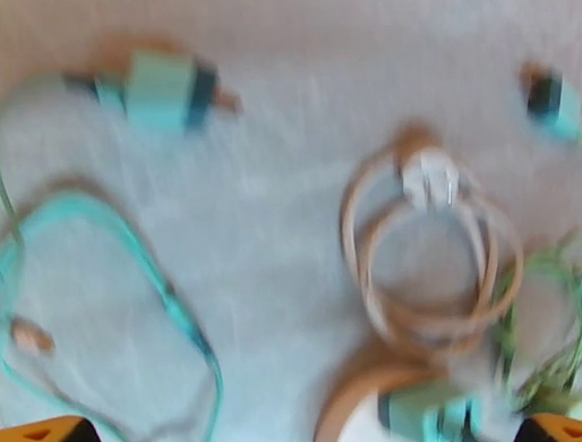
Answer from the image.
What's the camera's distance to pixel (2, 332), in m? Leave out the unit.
0.216
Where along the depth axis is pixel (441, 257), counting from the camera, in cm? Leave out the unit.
30.9
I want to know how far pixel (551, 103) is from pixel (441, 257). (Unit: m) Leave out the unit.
0.161
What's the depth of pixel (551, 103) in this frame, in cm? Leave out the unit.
33.0
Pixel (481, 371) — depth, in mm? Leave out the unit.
316
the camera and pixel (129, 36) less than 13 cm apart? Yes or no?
no
